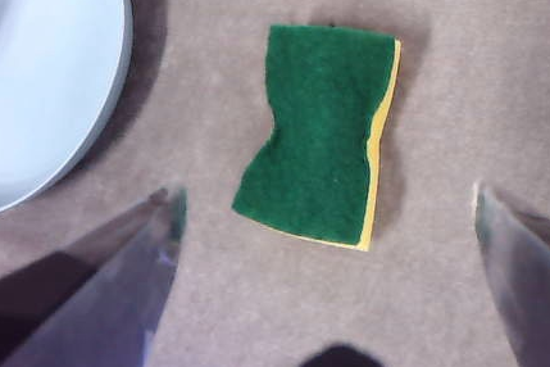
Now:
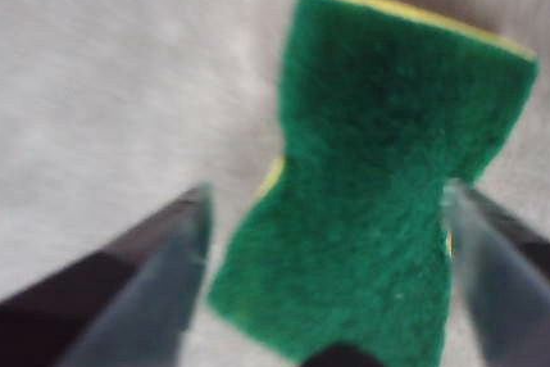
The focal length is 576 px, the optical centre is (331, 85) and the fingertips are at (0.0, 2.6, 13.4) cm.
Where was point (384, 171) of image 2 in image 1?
[320, 110]
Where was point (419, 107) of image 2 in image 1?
[335, 73]
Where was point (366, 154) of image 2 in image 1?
[309, 103]
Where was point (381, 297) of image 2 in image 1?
[325, 181]
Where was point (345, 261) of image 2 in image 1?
[304, 164]
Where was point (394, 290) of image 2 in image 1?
[332, 177]
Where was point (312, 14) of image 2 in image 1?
[276, 37]
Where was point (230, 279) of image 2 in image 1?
[245, 190]
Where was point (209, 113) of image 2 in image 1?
[237, 121]
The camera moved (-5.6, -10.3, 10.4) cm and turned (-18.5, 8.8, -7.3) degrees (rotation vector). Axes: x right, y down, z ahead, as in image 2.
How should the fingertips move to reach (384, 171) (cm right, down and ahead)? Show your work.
In image 1: (320, 110)
Lens distortion: small
With the camera's turn undone = (320, 110) rotated by (18.5, -8.8, 7.3) degrees = (237, -89)
Disparity in y = -89 - 171 = -260 px
Pixels from centre = -89 - 85 = -174 px
Depth = (focal length · move down - pixels from centre · move ahead) / disparity = (576 · (-10.3) - (-174) · 10.4) / (-260) = (-5932.8 - (-1809.6)) / (-260) = -4123.2 / (-260) = 15.9 cm
Right of the camera = (x - centre x) · depth / focal length = (384 - 331) · 15.9 / 576 = 1.5 cm
Down from the camera = (y - centre y) · depth / focal length = (171 - 85) · 15.9 / 576 = 2.4 cm
Offset = (right, down, depth) - fingertips = (1.5, 2.4, 15.9) - (0.0, 2.6, 13.4) = (1.5, -0.2, 2.5) cm
Between the fingers? no
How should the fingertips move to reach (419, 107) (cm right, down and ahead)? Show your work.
In image 1: (335, 73)
Lens distortion: small
With the camera's turn undone = (335, 73) rotated by (18.5, -8.8, 7.3) degrees = (257, -128)
Disparity in y = -128 - 107 = -235 px
Pixels from centre = -128 - 85 = -213 px
Depth = (focal length · move down - pixels from centre · move ahead) / disparity = (576 · (-10.3) - (-213) · 10.4) / (-235) = (-5932.8 - (-2215.2)) / (-235) = -3717.6 / (-235) = 15.8 cm
Right of the camera = (x - centre x) · depth / focal length = (419 - 331) · 15.8 / 576 = 2.4 cm
Down from the camera = (y - centre y) · depth / focal length = (107 - 85) · 15.8 / 576 = 0.6 cm
Offset = (right, down, depth) - fingertips = (2.4, 0.6, 15.8) - (0.0, 2.6, 13.4) = (2.4, -2.0, 2.4) cm
Between the fingers? no
